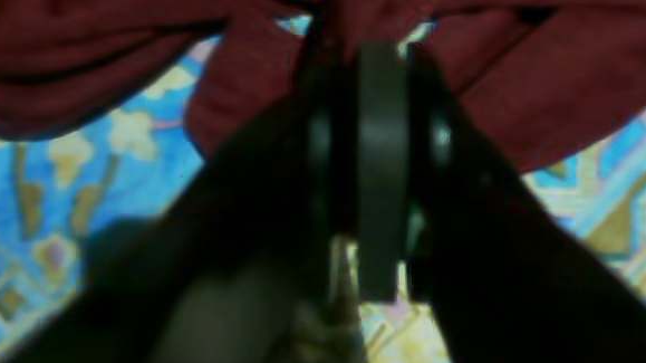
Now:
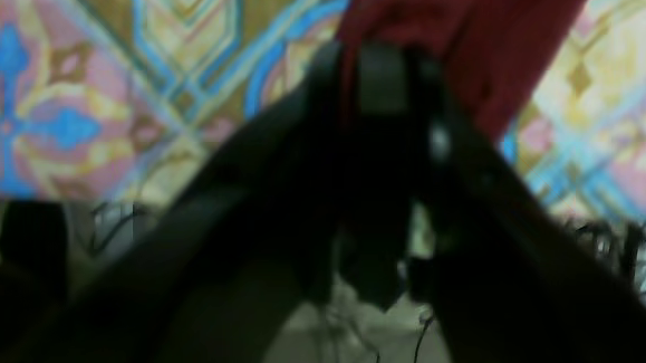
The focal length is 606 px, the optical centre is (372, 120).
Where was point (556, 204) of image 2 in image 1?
out of view
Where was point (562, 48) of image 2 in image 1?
out of view
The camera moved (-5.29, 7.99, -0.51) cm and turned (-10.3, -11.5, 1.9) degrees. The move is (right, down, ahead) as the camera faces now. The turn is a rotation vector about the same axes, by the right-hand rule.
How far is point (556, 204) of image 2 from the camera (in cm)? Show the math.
In image 1: out of view, so can't triangulate
Depth by eye ≈ 19.1 cm
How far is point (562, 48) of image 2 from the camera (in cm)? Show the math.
In image 1: out of view, so can't triangulate
Depth by eye ≈ 18.6 cm
